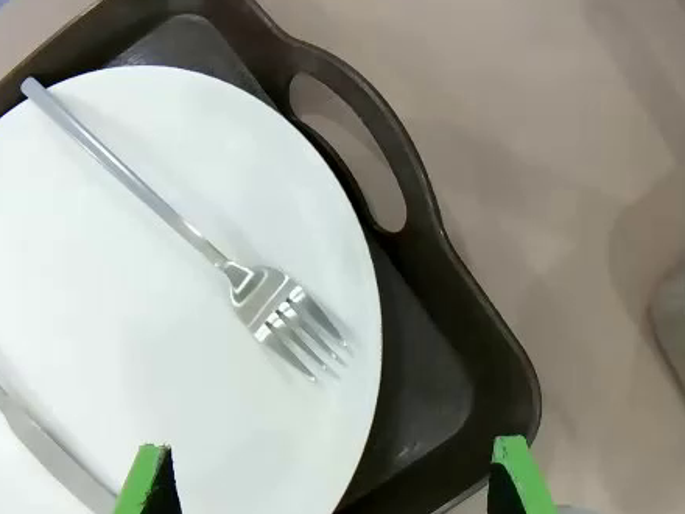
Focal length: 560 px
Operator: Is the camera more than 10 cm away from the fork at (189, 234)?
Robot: Yes
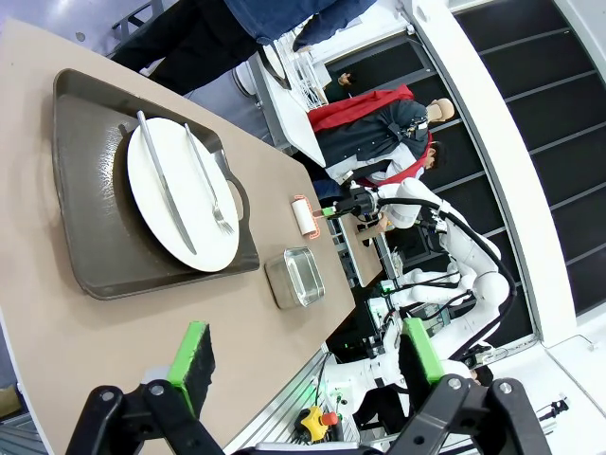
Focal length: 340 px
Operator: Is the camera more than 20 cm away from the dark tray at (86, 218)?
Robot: Yes
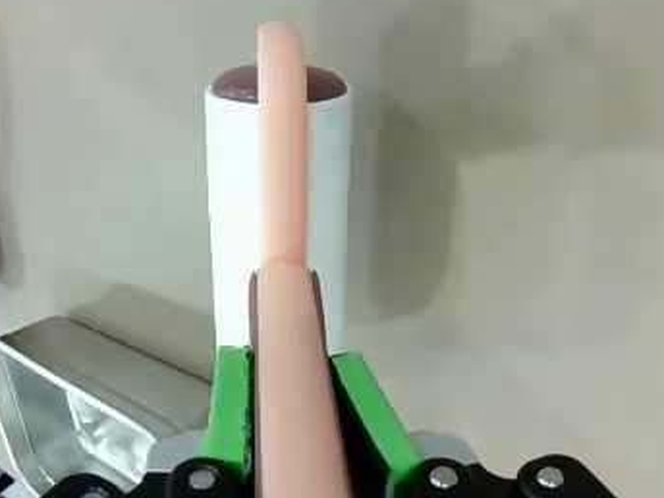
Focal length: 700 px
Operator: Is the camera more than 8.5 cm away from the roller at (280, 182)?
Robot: Yes
